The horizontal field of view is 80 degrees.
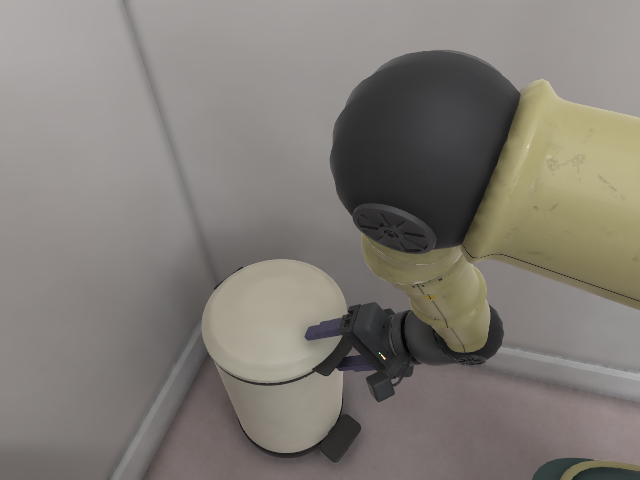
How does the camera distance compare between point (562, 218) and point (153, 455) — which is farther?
point (153, 455)

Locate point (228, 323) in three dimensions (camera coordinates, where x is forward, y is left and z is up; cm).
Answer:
(61.5, 14.8, -13.5)

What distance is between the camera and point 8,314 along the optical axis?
47.1cm

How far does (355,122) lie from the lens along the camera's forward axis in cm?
17.1

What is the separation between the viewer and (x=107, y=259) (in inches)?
24.37

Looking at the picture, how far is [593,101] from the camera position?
1.640 feet

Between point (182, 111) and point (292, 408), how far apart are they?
1.813 feet

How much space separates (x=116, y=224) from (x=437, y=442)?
0.782 meters

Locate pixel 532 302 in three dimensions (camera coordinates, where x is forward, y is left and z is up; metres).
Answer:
(0.772, -0.432, -0.127)

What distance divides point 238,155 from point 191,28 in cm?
21.5

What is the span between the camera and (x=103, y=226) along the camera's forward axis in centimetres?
60.0

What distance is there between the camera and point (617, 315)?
739 millimetres

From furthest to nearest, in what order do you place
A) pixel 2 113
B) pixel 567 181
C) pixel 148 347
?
pixel 148 347 > pixel 2 113 > pixel 567 181

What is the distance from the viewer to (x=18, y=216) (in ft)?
1.521

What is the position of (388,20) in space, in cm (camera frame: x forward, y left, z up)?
(49.6, -8.9, 28.7)

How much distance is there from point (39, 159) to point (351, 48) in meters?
0.434

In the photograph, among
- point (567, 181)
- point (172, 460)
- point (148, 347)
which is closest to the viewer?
point (567, 181)

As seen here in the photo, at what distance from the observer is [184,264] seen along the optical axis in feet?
2.789

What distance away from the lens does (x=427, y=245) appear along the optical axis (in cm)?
18.1

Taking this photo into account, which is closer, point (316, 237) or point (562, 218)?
point (562, 218)

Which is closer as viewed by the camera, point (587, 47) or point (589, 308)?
point (587, 47)

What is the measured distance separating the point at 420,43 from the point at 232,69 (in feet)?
0.937

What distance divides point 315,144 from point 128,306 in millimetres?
443
